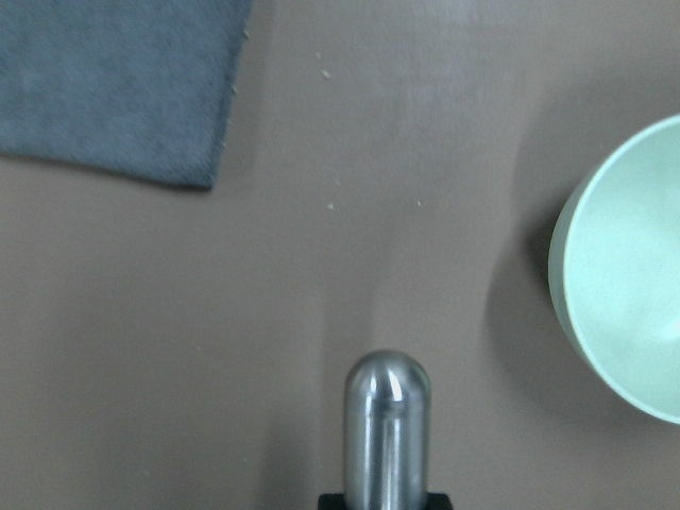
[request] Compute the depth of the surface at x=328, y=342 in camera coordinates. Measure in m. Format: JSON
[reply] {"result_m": 0.260}
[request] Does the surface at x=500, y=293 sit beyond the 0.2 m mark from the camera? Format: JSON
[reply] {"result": true}
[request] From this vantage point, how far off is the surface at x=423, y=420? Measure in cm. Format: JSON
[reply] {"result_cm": 16.4}
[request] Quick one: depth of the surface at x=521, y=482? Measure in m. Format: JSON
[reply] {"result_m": 0.265}
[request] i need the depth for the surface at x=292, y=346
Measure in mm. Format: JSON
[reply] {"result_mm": 259}
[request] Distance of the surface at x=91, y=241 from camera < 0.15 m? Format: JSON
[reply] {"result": false}
